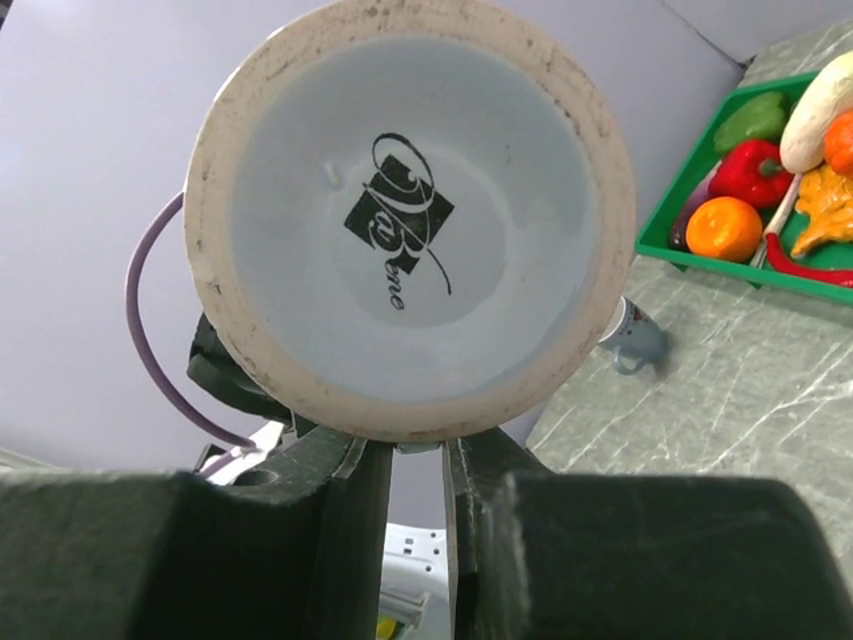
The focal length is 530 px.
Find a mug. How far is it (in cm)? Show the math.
Pixel: (632, 336)
Opposite edges: (613, 356), (650, 319)
Span in the image = sqrt((650 - 613)^2 + (356 - 319)^2) = 52 px
Actual span: about 6.4 cm
Distance = focal length * actual span / span in the image = 530 * 6.4 / 52 = 65.2 cm
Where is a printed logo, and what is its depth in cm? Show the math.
Pixel: (397, 216)
Opposite edges: (366, 243), (445, 197)
Span in the image = sqrt((445 - 366)^2 + (243 - 197)^2) = 91 px
Actual span: about 1.6 cm
Distance = focal length * actual span / span in the image = 530 * 1.6 / 91 = 9.3 cm
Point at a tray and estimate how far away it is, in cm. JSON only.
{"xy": [833, 256], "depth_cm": 51.3}
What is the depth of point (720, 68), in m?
0.823
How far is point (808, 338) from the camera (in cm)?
50.0
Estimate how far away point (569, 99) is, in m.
0.082
